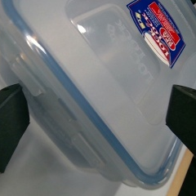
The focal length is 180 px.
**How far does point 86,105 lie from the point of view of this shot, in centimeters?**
Point 86,105 sits about 7.8 centimeters away.

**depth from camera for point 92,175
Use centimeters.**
Somewhere near 14.2 centimeters.

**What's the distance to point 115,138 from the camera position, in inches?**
I'd estimate 3.4 inches.

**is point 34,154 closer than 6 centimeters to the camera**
no

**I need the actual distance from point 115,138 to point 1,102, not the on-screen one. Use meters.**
My estimate is 0.054 meters.

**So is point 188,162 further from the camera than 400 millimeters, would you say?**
no

